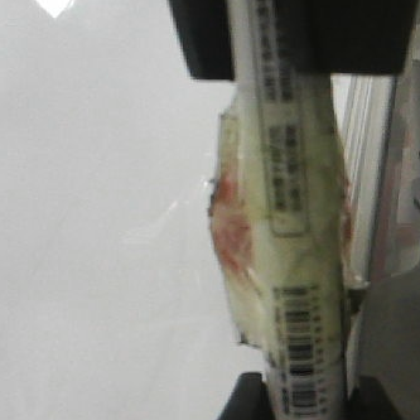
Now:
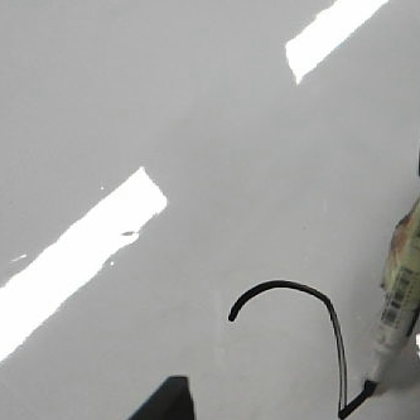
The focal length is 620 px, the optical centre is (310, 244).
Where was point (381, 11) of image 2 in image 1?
out of view
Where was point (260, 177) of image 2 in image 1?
out of view
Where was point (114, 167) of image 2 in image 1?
out of view
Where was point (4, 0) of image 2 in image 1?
out of view
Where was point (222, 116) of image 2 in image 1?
out of view
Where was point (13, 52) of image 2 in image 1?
out of view
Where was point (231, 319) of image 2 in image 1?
out of view
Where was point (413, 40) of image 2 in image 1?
out of view
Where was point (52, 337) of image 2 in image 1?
out of view
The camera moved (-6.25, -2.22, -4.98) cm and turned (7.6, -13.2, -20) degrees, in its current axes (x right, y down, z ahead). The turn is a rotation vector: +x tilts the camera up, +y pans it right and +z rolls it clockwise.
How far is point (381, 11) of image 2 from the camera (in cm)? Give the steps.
In image 1: out of view, so can't triangulate
Depth by eye ≈ 38.1 cm
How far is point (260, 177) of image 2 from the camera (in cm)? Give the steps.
In image 1: out of view, so can't triangulate
Depth by eye ≈ 29.0 cm
